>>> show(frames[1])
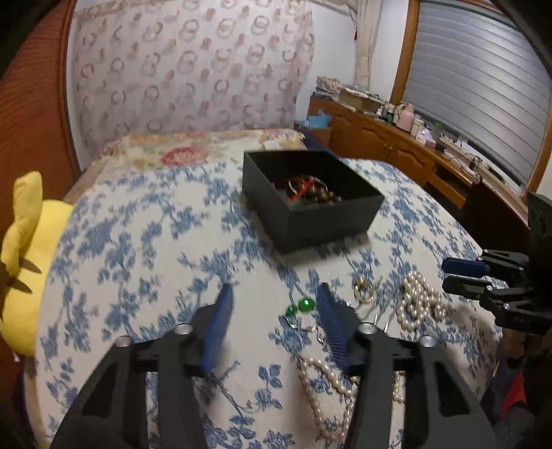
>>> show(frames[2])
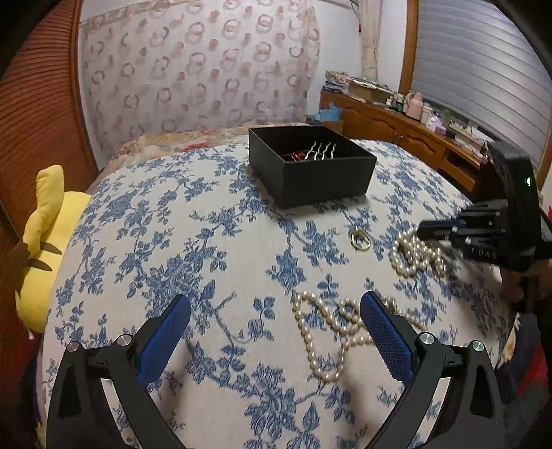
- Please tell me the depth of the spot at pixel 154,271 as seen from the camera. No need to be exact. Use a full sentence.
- Looking through the camera, the spot at pixel 154,271 is about 16 centimeters away.
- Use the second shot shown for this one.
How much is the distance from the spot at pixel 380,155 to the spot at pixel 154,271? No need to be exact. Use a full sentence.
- The spot at pixel 380,155 and the spot at pixel 154,271 sit about 45 centimeters from each other.
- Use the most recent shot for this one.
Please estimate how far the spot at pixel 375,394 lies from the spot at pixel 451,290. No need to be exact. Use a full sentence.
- In the real scene, the spot at pixel 375,394 and the spot at pixel 451,290 are separated by 14 centimeters, point to point.
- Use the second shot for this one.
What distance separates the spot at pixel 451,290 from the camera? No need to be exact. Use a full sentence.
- The scene depth at the spot at pixel 451,290 is 16 centimeters.
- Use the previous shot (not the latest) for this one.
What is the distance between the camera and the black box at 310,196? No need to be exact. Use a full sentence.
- The black box at 310,196 lies at roughly 27 centimeters from the camera.
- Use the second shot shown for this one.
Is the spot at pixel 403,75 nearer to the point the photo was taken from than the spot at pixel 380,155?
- no
